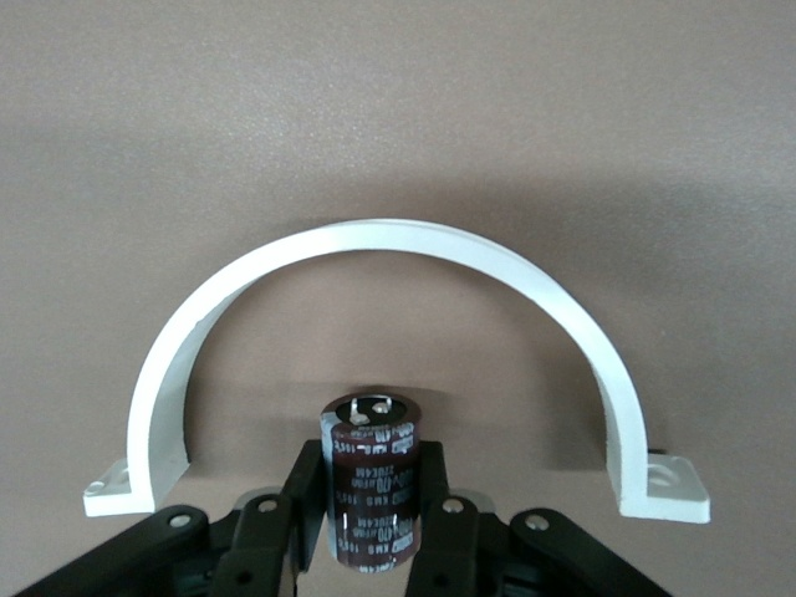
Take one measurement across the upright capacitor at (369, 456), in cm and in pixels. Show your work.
Actual size ≈ 5.4 cm
Endpoints: (369, 393), (371, 572)
Size in pixels = √((371 − 369)² + (572 − 393)²) = 179 px
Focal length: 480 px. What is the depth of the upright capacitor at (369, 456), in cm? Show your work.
Distance from the camera = focal length × actual size ÷ size in pixels = 480 × 5.4 ÷ 179 = 14.5 cm
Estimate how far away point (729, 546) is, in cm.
17.2
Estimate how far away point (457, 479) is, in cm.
17.4
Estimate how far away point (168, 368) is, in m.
0.15
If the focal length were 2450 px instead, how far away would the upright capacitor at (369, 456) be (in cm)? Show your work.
Distance from the camera = focal length × actual size ÷ size in pixels = 2450 × 5.4 ÷ 179 = 73.9 cm
